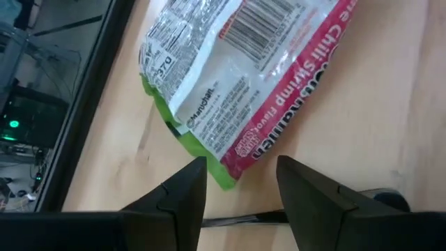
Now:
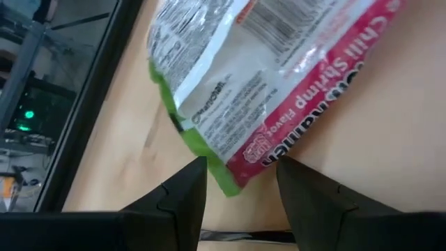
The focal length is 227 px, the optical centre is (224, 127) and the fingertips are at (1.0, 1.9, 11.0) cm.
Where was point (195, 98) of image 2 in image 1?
[188, 105]
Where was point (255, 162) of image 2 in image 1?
[246, 155]
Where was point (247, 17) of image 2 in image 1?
[228, 32]
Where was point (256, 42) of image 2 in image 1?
[237, 52]
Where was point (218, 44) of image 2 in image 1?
[205, 56]
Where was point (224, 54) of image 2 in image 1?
[211, 64]
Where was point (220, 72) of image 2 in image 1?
[209, 80]
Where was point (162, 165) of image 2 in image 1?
[155, 164]
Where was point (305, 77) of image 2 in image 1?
[282, 79]
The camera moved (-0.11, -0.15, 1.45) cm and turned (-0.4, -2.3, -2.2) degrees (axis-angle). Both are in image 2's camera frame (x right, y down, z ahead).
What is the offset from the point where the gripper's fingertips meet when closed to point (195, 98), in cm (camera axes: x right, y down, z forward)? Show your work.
Same point in image 1: (188, 105)
Lens distortion: small
Corrected for the turn = (188, 105) rotated by (0.4, 2.3, 2.2) degrees = (198, 102)
Disparity in y = 102 - 98 = 4 px, too small to triangulate
Depth by eye: about 10.2 cm
Right of the camera = (x - centre x) * depth / focal length = (195 - 224) * 10.2 / 227 = -1.3 cm
Down from the camera = (y - centre y) * depth / focal length = (98 - 127) * 10.2 / 227 = -1.3 cm
From the fingertips = (right, down, depth) - fingertips = (-1.3, -1.3, 10.2) - (1.0, 1.9, 11.0) = (-2.3, -3.2, -0.8) cm
Would closing now pinch that exact spot? no
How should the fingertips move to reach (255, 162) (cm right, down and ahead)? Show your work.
Same point in image 1: (246, 155)
Lens distortion: small
Corrected for the turn = (246, 155) rotated by (0.4, 2.3, 2.2) degrees = (254, 155)
Disparity in y = 155 - 162 = -7 px, too small to triangulate
Depth by eye: about 9.8 cm
Right of the camera = (x - centre x) * depth / focal length = (255 - 224) * 9.8 / 227 = 1.3 cm
Down from the camera = (y - centre y) * depth / focal length = (162 - 127) * 9.8 / 227 = 1.5 cm
From the fingertips = (right, down, depth) - fingertips = (1.3, 1.5, 9.8) - (1.0, 1.9, 11.0) = (0.3, -0.4, -1.2) cm
Would closing now pinch that exact spot? yes
